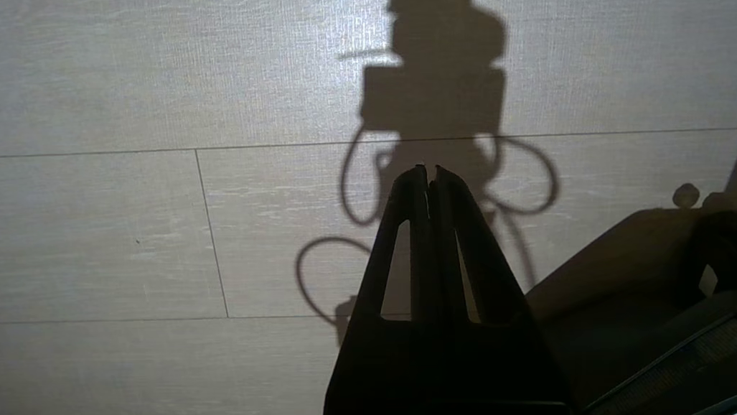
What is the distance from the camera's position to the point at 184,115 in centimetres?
45.1

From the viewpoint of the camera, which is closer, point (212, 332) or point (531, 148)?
point (531, 148)

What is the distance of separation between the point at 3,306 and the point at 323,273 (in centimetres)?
37.6

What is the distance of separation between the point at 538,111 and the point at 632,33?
0.103 meters

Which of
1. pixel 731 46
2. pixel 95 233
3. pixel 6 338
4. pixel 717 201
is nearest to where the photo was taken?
pixel 731 46

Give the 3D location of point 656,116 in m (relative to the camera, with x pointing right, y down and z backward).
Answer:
(0.271, -0.086, -0.426)

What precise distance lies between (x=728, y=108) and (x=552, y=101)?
165 mm

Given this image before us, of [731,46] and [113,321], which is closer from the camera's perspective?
[731,46]

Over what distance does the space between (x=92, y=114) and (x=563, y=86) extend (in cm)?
44.7

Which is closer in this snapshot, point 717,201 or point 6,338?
point 717,201

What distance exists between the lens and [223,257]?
507 millimetres

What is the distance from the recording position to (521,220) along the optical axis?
0.473 metres

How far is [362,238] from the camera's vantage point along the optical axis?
49.1 cm

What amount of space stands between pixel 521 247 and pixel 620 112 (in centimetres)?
16.2

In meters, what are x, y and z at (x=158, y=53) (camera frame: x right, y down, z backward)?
(-0.191, -0.141, -0.430)

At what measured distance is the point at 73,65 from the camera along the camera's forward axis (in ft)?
1.441

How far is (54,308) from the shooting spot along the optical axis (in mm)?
546

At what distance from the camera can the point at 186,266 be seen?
1.687 ft

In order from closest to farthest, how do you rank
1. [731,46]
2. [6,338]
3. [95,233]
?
[731,46], [95,233], [6,338]

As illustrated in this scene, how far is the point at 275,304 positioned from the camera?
1.724 feet

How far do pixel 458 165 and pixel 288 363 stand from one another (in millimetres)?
308

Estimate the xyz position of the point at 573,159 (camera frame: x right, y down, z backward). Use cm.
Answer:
(19.9, -4.7, -44.6)

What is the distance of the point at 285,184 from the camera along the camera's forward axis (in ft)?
1.548
